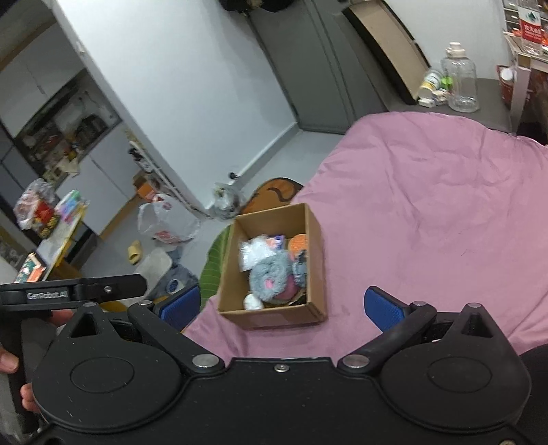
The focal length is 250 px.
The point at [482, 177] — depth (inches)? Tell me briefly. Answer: 15.9 inches.
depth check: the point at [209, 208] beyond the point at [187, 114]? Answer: Yes.
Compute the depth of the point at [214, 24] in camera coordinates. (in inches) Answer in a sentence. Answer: Its depth is about 41.7 inches.
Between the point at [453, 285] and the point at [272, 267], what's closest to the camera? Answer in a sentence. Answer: The point at [453, 285] is the nearer one.
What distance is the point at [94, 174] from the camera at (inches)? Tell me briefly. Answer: Looks like 71.0 inches.
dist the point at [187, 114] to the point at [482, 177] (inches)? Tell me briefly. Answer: Somewhere around 50.9 inches.
